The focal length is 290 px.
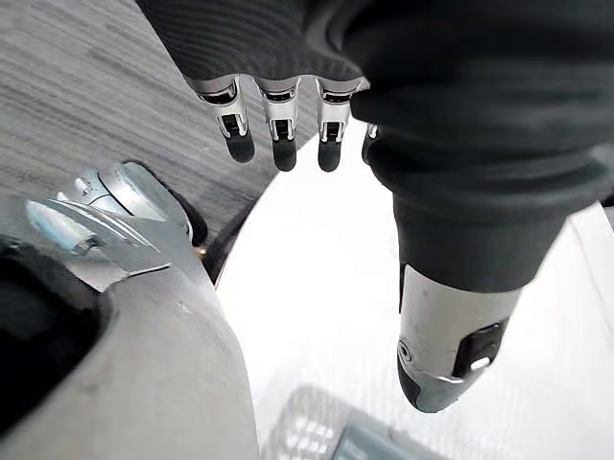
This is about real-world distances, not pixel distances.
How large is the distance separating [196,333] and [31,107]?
0.670 metres

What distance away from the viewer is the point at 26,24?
1.768 feet

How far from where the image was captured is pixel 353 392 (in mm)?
306

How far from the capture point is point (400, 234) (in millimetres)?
75

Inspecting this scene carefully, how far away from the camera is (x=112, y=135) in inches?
22.47

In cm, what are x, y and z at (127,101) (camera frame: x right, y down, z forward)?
(-37.9, -27.8, 58.6)

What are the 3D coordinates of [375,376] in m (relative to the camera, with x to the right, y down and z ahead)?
(0.067, 0.152, 0.321)

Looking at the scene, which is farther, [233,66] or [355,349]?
[355,349]

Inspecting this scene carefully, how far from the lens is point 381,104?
56 mm

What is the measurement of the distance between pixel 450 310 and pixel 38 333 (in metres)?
0.128

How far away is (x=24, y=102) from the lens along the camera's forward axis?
0.527 metres

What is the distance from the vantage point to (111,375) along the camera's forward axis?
0.300ft

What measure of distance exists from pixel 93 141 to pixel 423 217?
0.692 m

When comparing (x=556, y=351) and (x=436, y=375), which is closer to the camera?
(x=436, y=375)

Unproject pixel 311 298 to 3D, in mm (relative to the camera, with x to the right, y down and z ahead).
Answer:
(-4, 65, 315)

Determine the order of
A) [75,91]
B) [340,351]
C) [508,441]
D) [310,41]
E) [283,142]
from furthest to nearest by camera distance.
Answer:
1. [75,91]
2. [508,441]
3. [340,351]
4. [283,142]
5. [310,41]

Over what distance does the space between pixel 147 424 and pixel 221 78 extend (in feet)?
0.372

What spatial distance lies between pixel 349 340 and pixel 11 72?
2.492ft

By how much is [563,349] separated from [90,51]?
101.5 cm

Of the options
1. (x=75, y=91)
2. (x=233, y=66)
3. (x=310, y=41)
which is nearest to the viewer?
(x=310, y=41)

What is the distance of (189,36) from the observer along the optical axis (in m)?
0.075

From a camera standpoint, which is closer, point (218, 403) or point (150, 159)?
point (218, 403)

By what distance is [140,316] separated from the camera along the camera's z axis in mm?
120
